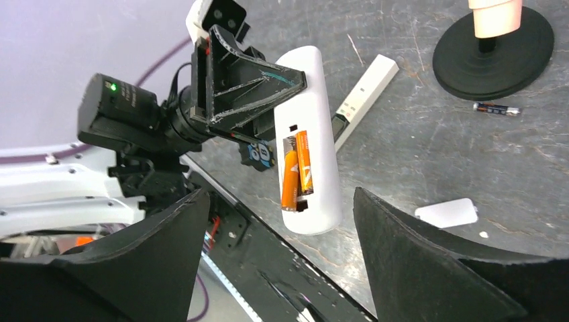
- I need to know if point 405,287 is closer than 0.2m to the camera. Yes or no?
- Yes.
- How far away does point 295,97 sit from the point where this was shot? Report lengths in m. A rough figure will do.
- 0.21m.
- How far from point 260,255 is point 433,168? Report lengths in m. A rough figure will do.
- 0.28m.
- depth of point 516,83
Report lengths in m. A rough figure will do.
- 0.31m.
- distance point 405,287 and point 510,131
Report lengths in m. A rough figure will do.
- 0.32m.
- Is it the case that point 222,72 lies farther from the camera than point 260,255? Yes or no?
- No.
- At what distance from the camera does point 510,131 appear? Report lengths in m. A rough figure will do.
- 0.31m.
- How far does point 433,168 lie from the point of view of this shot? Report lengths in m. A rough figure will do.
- 0.35m.
